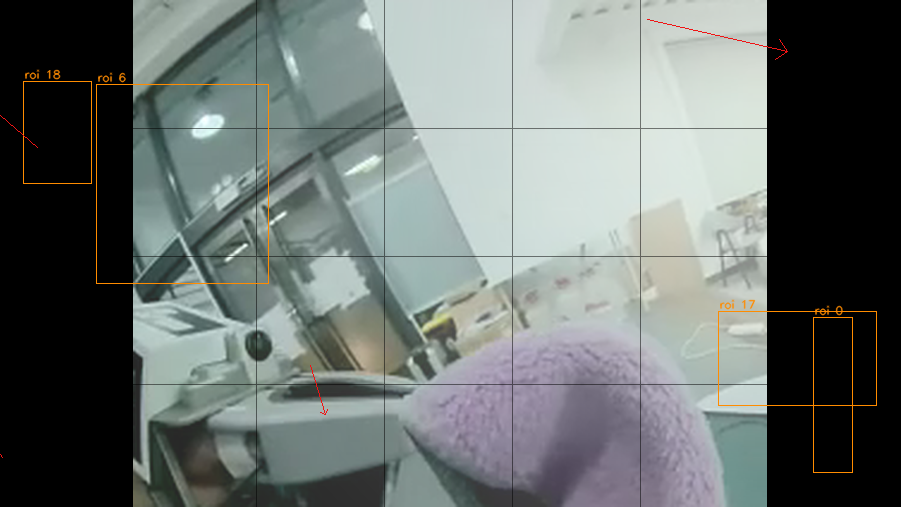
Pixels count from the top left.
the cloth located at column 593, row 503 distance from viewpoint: 0.06 meters.
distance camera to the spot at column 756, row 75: 3.26 meters.
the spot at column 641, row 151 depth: 3.27 meters.
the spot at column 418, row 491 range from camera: 1.97 meters.
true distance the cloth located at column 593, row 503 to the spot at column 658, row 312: 3.00 meters.
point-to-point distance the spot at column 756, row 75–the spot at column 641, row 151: 1.93 meters.
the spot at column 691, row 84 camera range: 3.35 meters.
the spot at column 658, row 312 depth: 2.58 meters.
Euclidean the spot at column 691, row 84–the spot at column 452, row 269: 3.12 meters.
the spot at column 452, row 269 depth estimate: 3.72 meters.
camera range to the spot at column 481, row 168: 3.42 meters.
